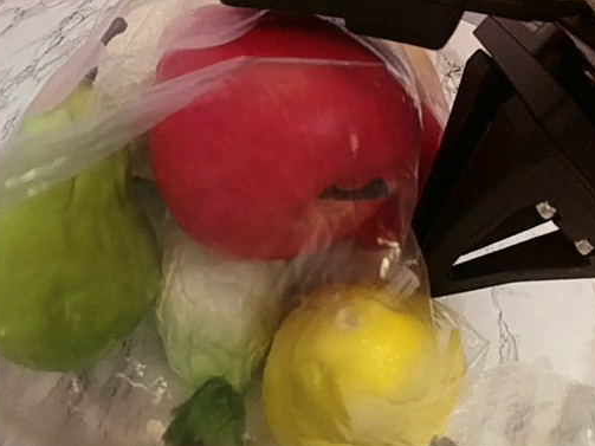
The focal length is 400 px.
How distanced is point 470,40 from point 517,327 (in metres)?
0.33

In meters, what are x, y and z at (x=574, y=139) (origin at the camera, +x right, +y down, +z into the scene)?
(0.053, -0.017, 0.064)

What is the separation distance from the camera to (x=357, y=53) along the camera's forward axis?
9.4 cm

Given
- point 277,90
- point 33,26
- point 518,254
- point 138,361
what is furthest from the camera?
point 33,26

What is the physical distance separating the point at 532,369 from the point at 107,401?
20.0 cm

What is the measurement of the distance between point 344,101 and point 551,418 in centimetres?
17.9

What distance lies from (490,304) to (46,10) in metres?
0.50

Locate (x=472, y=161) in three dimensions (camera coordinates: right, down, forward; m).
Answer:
(0.046, -0.017, 0.097)

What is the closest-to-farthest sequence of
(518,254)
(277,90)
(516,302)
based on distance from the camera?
(277,90) < (518,254) < (516,302)

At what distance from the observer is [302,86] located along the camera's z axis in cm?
9.0

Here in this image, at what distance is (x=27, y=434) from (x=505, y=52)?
0.22m

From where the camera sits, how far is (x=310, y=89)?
0.09 m

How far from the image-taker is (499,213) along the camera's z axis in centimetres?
8.9

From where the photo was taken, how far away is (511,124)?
80 mm

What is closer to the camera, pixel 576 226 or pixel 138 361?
pixel 576 226

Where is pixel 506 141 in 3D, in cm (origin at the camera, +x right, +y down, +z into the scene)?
(4.7, -1.9, 8.1)

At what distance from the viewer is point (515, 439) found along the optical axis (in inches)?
5.75

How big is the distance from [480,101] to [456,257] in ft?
0.15

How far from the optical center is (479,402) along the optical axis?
0.16 m

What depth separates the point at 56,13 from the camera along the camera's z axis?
0.34 meters

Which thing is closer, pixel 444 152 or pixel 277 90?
pixel 277 90

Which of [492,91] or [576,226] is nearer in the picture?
[576,226]

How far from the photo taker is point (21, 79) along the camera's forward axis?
264 mm
